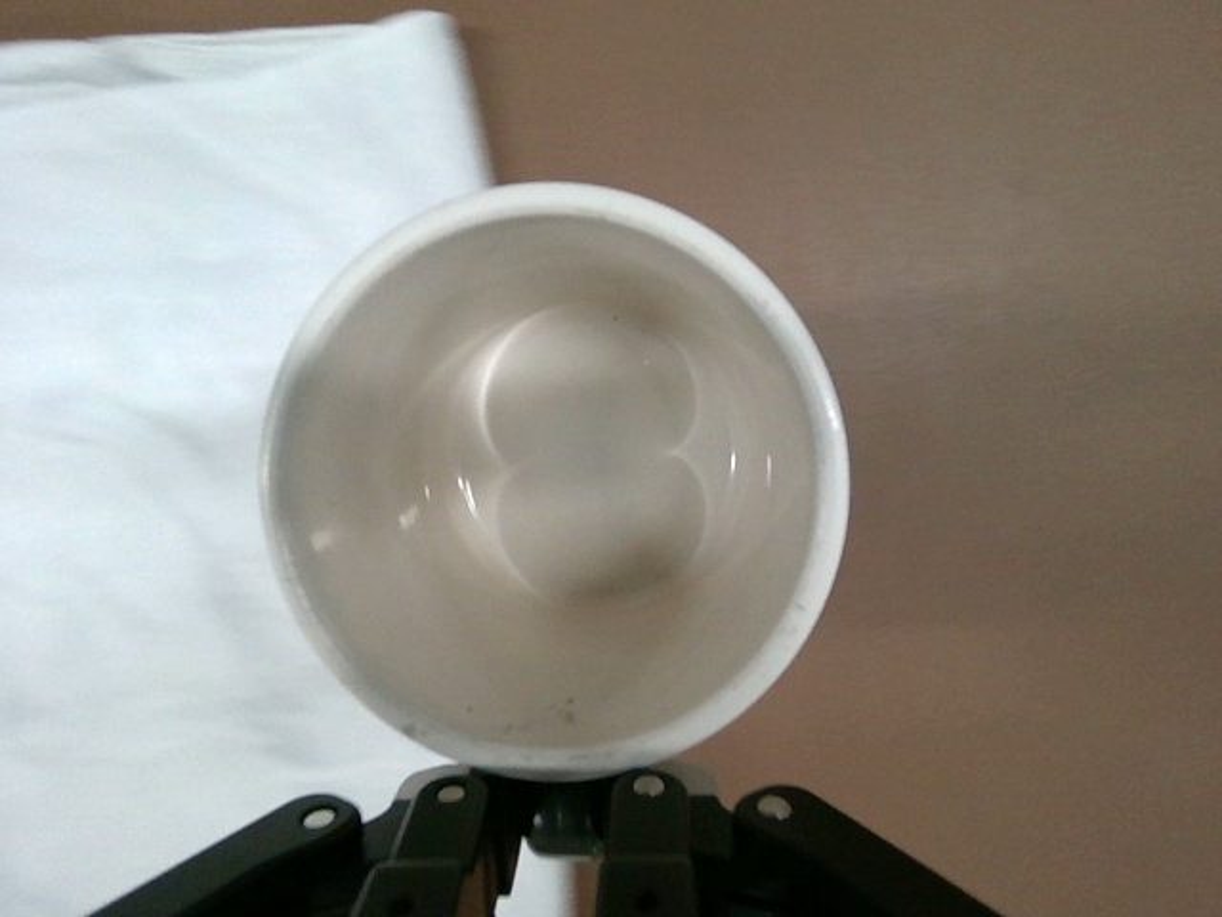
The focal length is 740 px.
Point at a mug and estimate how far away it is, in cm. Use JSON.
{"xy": [556, 478], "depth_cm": 20.4}
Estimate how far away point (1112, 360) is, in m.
0.278
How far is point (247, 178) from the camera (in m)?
0.275
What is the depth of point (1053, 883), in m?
0.307
